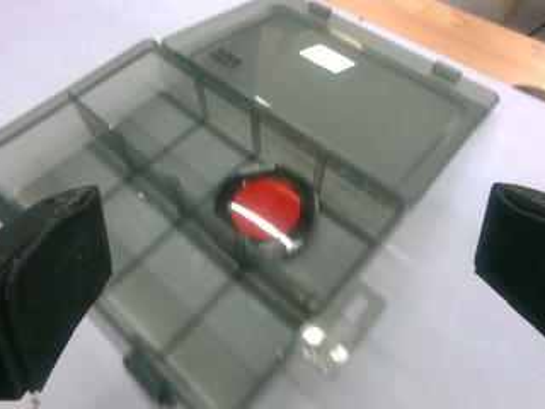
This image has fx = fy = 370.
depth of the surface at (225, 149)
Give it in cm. Roughly 24.8 cm from the viewpoint.
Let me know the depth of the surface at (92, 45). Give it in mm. About 307 mm from the camera.
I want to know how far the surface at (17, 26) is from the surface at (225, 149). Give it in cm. About 24.1 cm.
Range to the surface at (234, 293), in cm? 19.7 cm from the camera.
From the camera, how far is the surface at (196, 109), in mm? It's 266 mm away.
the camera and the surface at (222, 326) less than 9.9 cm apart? Nope.
